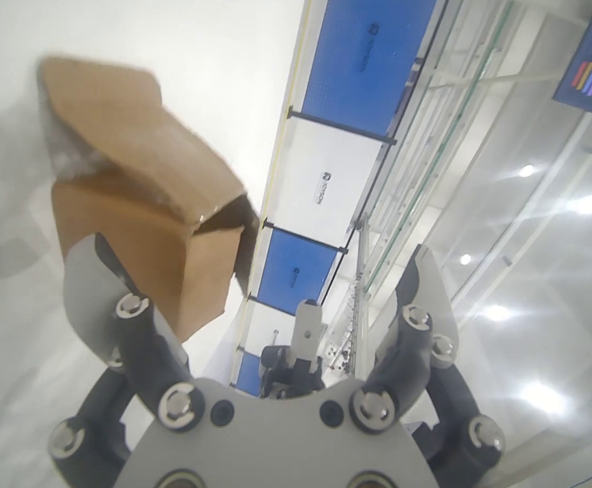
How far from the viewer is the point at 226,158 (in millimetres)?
314

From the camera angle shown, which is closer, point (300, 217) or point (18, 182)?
point (18, 182)

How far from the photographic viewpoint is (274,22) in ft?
0.989

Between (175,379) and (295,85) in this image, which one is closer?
(175,379)

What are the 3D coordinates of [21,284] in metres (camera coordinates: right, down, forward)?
(-0.145, 0.022, 0.122)

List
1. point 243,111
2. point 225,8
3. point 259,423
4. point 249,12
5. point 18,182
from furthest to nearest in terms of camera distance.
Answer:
point 243,111, point 249,12, point 225,8, point 18,182, point 259,423

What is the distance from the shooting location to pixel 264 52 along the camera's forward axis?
30.7cm

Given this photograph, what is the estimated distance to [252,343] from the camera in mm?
4979

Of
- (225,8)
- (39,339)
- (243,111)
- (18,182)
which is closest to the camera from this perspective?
(18,182)

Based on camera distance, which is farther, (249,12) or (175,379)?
(249,12)

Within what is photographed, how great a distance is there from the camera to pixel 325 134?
9.680 feet

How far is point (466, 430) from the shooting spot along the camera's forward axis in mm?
76

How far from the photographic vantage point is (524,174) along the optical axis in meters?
3.725

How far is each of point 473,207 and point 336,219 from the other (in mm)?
2560

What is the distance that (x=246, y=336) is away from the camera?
193.95 inches

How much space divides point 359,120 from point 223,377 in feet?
16.048

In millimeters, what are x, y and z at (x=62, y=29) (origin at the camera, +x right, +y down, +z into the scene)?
(-104, -96, 97)

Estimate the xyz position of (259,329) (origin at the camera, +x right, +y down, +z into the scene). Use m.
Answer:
(-0.664, 1.559, 4.740)

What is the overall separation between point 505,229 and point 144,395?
5.273 m

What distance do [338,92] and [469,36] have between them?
198.4cm

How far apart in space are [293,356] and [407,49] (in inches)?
121.91

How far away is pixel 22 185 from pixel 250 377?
6.157 m

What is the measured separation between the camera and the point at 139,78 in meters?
0.148
